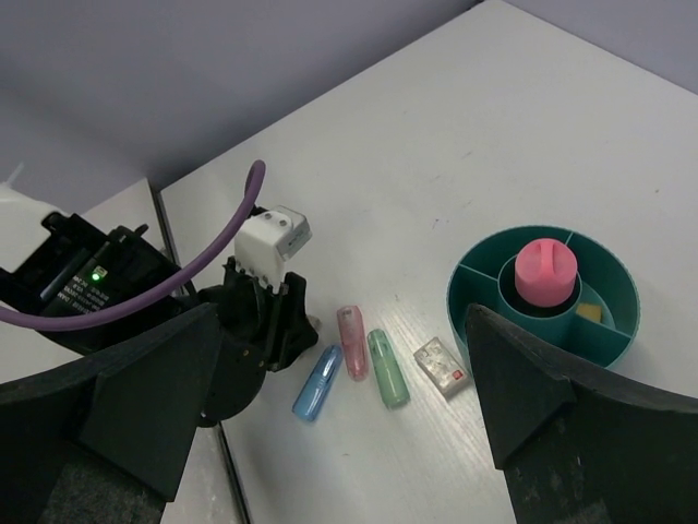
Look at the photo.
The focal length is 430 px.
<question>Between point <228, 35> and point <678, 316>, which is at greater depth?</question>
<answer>point <228, 35></answer>
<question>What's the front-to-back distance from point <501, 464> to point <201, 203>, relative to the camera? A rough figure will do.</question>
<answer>58 centimetres</answer>
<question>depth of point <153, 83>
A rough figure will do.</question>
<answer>67 centimetres</answer>
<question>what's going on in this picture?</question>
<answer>a robot arm with a purple cable is over a white table with a few small colourful objects and a round, divided green container on it.</answer>
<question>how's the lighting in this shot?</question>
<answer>fairly dim and a bit flat</answer>
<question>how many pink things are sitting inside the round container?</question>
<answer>there's one pink thing in the round container.</answer>
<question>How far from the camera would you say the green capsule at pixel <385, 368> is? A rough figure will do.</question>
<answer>44 centimetres</answer>
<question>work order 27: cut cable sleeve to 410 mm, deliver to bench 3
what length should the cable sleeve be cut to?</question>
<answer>the cable sleeve should be cut to 410 mm.</answer>
